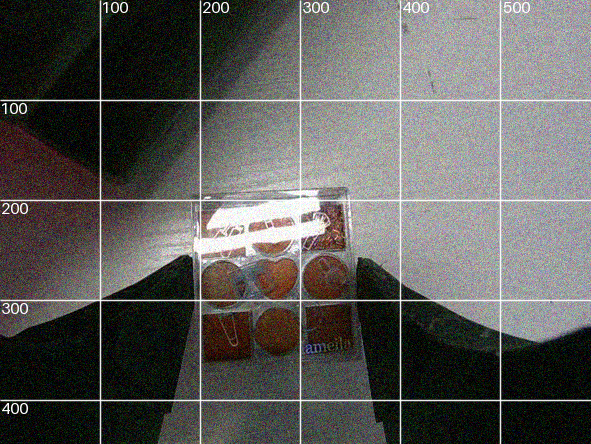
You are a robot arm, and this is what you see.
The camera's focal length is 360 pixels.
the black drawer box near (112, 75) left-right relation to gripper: Left
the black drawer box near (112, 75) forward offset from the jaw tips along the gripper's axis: 8 millimeters
